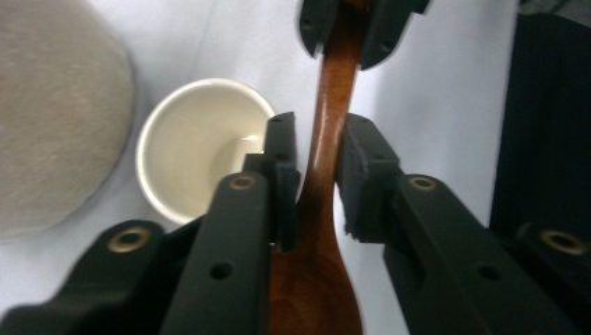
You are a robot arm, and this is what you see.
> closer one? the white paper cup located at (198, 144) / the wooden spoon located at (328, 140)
Looking at the white paper cup located at (198, 144) and the wooden spoon located at (328, 140), the camera sits closer to the wooden spoon.
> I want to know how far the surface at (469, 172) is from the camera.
The range from the camera to the surface at (469, 172) is 17.5cm.
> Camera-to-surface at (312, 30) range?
Looking through the camera, the surface at (312, 30) is about 9.6cm away.
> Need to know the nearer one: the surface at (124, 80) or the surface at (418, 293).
In this photo, of the surface at (124, 80) and the surface at (418, 293), the one closer to the camera is the surface at (418, 293).
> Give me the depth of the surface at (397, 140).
Measured from the camera, the surface at (397, 140) is 18.4cm away.
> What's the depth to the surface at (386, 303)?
The estimated depth of the surface at (386, 303) from the camera is 16.7cm.
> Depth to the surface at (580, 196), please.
Seen from the camera, the surface at (580, 196) lies at a depth of 16.5cm.
